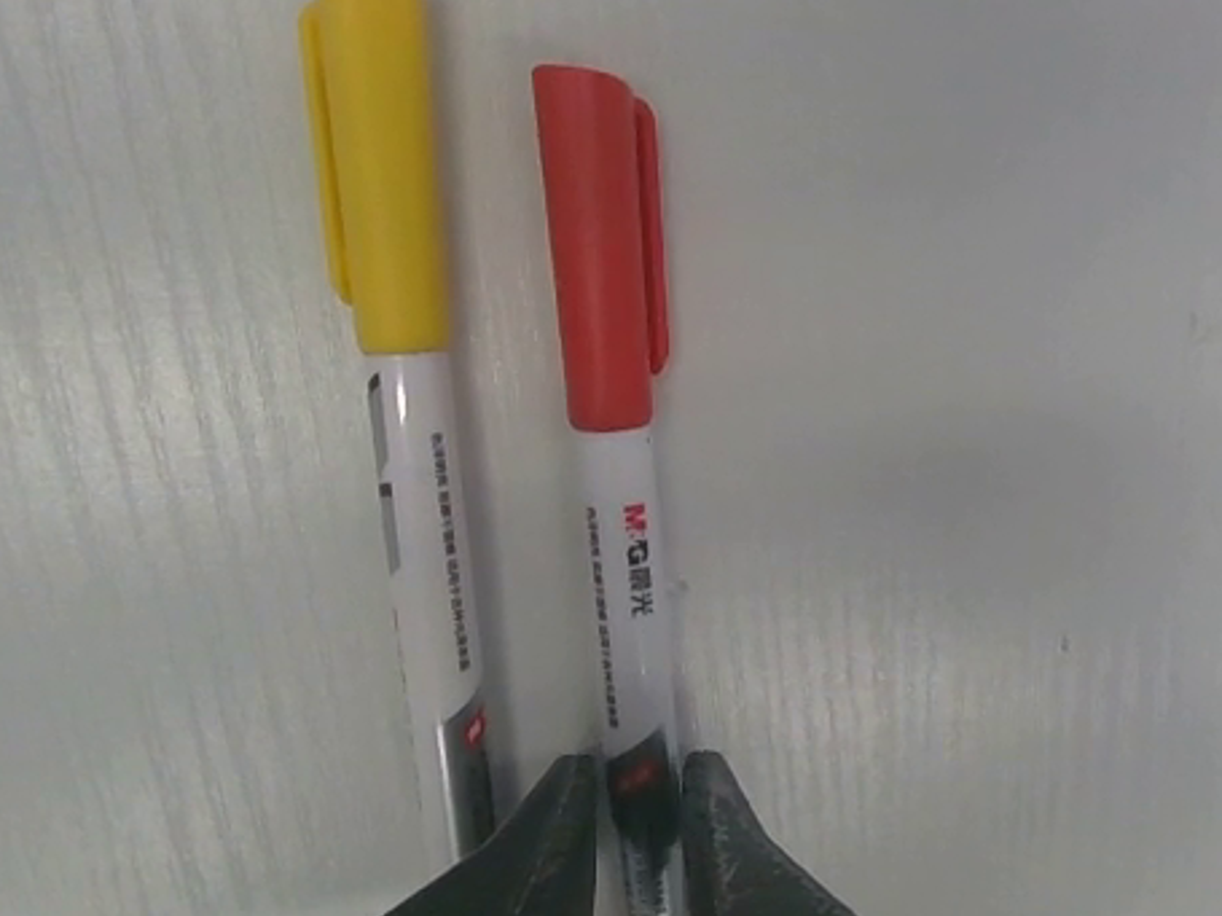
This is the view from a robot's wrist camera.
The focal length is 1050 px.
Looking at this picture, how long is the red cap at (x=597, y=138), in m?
0.040
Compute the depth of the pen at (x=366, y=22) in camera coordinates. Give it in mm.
113
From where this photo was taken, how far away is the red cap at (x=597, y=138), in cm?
11.9
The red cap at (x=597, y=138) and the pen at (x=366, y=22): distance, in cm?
2.7
